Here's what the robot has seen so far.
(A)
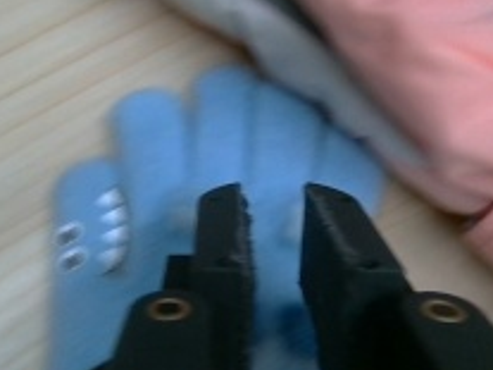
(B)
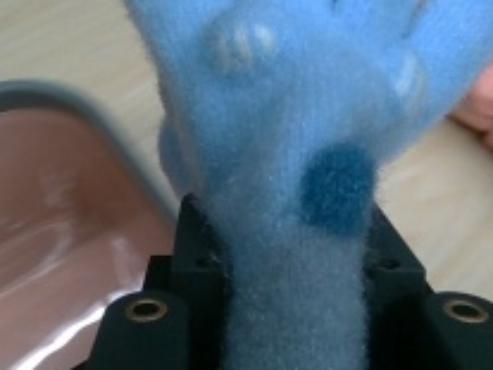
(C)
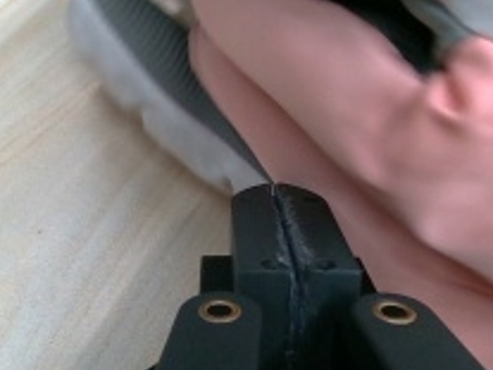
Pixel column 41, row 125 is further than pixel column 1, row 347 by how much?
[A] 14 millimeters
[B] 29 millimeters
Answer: [B]
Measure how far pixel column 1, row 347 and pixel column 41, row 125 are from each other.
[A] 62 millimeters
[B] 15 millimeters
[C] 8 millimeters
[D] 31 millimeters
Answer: [A]
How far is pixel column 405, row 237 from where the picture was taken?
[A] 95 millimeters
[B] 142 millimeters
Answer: [A]
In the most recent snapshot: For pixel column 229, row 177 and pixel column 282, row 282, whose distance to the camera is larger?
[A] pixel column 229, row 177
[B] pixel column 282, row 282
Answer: [A]
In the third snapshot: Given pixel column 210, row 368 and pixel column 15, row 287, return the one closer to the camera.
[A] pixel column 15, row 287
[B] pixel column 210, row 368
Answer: [B]
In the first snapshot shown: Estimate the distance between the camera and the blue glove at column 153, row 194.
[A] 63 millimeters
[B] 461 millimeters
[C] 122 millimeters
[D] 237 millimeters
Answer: [C]
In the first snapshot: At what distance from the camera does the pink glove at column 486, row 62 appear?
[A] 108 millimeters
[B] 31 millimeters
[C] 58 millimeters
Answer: [A]
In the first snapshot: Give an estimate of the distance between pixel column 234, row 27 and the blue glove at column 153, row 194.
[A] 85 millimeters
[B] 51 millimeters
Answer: [B]
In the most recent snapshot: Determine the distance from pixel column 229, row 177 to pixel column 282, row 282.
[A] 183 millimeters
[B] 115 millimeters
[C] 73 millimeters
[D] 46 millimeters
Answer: [D]
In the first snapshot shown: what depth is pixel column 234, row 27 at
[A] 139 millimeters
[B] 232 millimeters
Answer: [A]
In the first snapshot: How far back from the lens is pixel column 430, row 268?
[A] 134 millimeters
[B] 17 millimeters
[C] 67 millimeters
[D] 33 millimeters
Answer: [A]
